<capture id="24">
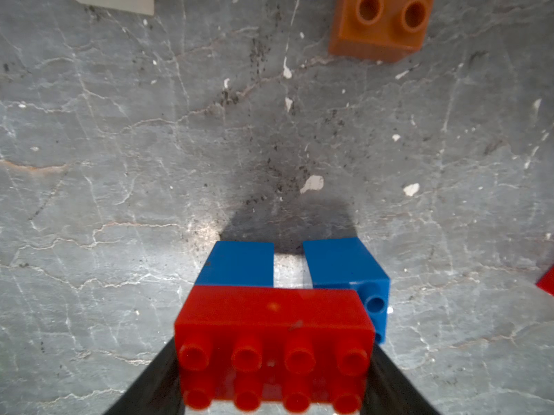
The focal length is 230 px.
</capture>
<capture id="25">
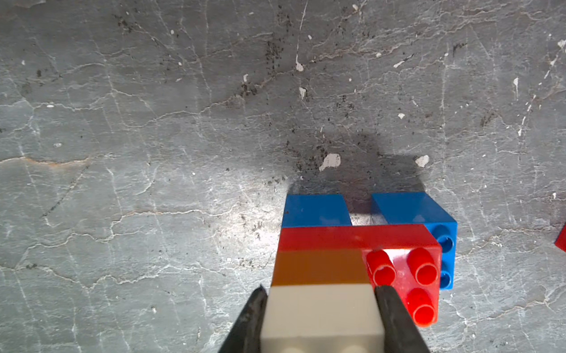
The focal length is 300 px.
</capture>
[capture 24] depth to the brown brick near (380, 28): 8.6 centimeters.
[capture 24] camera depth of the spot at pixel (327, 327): 7.4 centimeters.
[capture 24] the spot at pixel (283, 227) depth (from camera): 12.9 centimeters.
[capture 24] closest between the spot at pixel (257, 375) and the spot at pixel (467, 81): The spot at pixel (257, 375).
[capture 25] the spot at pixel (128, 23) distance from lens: 14.2 centimeters.
